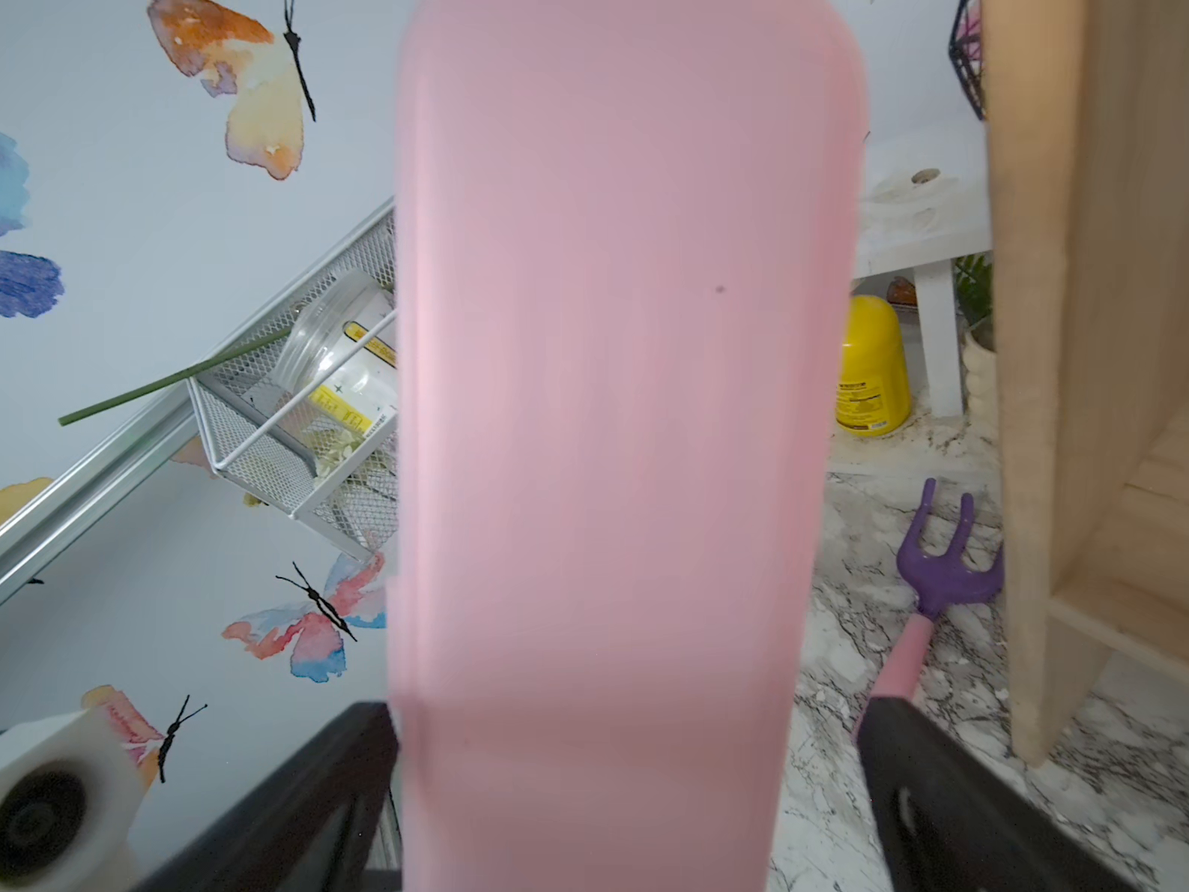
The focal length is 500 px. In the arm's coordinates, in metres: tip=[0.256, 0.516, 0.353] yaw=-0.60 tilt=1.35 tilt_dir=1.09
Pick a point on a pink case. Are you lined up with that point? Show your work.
Pink case: at (631, 145)
Going straight down, the gripper lands at: (615, 734)
Offset right in the image ≈ 0.041 m
Offset up in the image ≈ 0.038 m
Image right, in the arm's axes = (cos(yaw), sin(yaw)) = (cos(-0.60), sin(-0.60)) = (0.825, -0.565)
Image up, in the arm's axes = (-sin(yaw), cos(yaw)) = (0.565, 0.825)
Move = offset right × image right + offset up × image up = 0.041 × (0.825, -0.565) + 0.038 × (0.565, 0.825) = (0.055, 0.008) m
Target = tip + move = (0.256, 0.516) + (0.055, 0.008) = (0.311, 0.524) m
Length of the move = √(0.055² + 0.008²) = 0.056 m
Lined up (within 0.02 m)? 0.056 ≥ 0.02, so no
